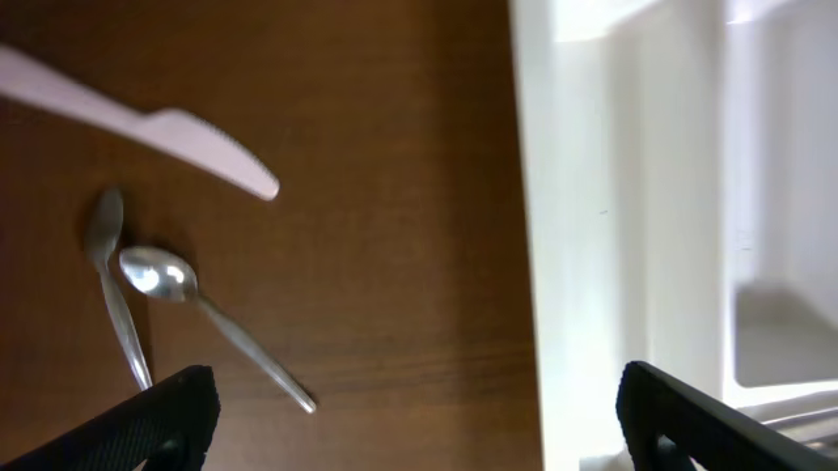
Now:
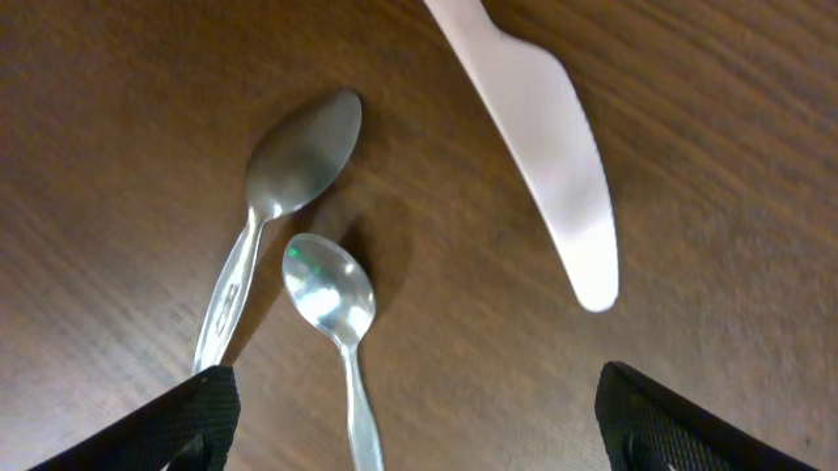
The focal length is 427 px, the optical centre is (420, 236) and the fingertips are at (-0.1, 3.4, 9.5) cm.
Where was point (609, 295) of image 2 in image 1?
[274, 188]
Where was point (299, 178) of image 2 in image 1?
[107, 236]
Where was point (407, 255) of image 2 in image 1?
[187, 238]
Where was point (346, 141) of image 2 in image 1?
[118, 209]
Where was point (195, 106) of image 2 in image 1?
[38, 231]
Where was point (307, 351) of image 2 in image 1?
[181, 321]
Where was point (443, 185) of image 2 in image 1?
[178, 195]
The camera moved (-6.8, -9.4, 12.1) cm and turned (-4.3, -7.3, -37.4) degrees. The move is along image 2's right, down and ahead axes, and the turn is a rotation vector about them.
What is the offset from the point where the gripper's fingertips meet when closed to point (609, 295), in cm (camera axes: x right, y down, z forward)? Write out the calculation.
Same point in image 1: (274, 188)
Lens distortion: small
Without the rotation = (274, 188) rotated by (4.3, 7.3, 37.4) degrees = (395, 98)
Disparity in x = 395 - 609 = -214 px
Pixels from centre = 395 - 420 = -25 px
Depth = (focal length * move right - pixels from centre * move ahead) / disparity = (427 * (-6.8) - (-25) * 12.1) / (-214) = (-2903.6 - (-302.5)) / (-214) = -2601.1 / (-214) = 12.2 cm
Right of the camera = (x - centre x) * depth / focal length = (609 - 420) * 12.2 / 427 = 5.4 cm
Down from the camera = (y - centre y) * depth / focal length = (295 - 236) * 12.2 / 427 = 1.7 cm
Offset = (right, down, depth) - fingertips = (5.4, 1.7, 12.2) - (-0.1, 3.4, 9.5) = (5.5, -1.7, 2.7) cm
Would closing now pinch that exact spot? no
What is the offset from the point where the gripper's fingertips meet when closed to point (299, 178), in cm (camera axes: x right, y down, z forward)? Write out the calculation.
Same point in image 1: (107, 236)
Lens distortion: small
Without the rotation = (107, 236) rotated by (4.3, 7.3, 37.4) degrees = (244, 44)
Disparity in y = 44 - 178 = -134 px
Pixels from centre = 44 - 236 = -192 px
Depth = (focal length * move down - pixels from centre * move ahead) / disparity = (427 * (-9.4) - (-192) * 12.1) / (-134) = (-4013.8 - (-2323.2)) / (-134) = -1690.6 / (-134) = 12.6 cm
Right of the camera = (x - centre x) * depth / focal length = (299 - 420) * 12.6 / 427 = -3.6 cm
Down from the camera = (y - centre y) * depth / focal length = (178 - 236) * 12.6 / 427 = -1.7 cm
Offset = (right, down, depth) - fingertips = (-3.6, -1.7, 12.6) - (-0.1, 3.4, 9.5) = (-3.5, -5.1, 3.1) cm
Would closing now pinch that exact spot? no
